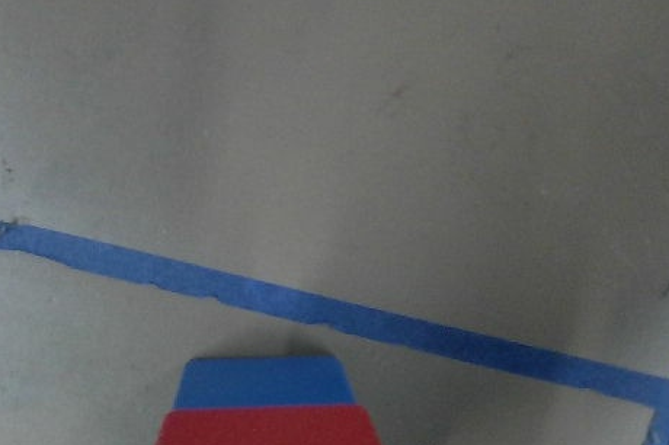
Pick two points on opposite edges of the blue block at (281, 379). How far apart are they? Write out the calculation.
True size ≈ 4.8 cm
Edge pixels: (180, 383), (347, 378)
Apparent size = √((347 − 180)² + (383 − 378)²) = 167 px
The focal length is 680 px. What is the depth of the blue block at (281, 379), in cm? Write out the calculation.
Depth = focal length × true size ÷ apparent size = 680 × 4.8 ÷ 167 = 19.5 cm
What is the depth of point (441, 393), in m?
0.214
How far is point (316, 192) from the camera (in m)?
0.196
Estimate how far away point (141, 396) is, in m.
0.216
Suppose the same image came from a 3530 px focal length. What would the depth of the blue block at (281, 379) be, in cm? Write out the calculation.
Depth = focal length × true size ÷ apparent size = 3530 × 4.8 ÷ 167 = 101.5 cm
